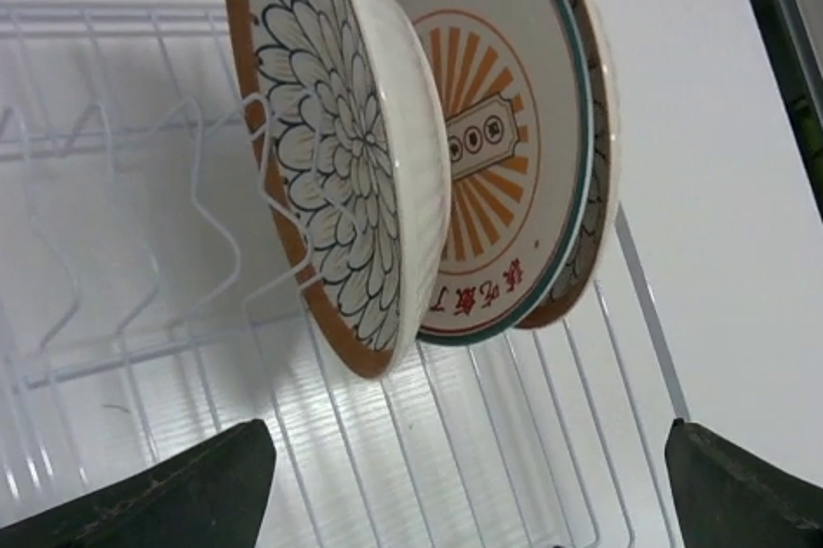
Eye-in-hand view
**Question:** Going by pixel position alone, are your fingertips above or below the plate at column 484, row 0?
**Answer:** below

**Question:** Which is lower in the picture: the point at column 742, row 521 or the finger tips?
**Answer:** the point at column 742, row 521

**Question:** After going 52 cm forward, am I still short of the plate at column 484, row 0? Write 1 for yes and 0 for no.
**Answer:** 0

